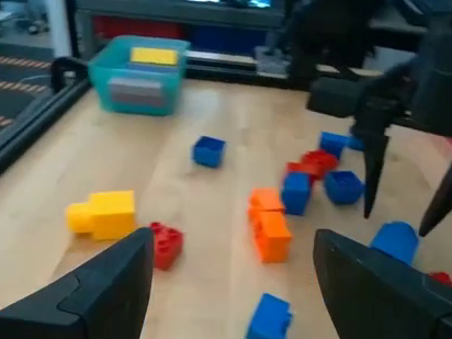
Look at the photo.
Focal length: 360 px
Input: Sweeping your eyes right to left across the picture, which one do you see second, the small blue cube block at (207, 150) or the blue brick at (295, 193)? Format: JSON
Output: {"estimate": "the small blue cube block"}
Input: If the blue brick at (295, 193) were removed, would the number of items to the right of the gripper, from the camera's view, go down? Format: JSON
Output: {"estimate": "yes"}
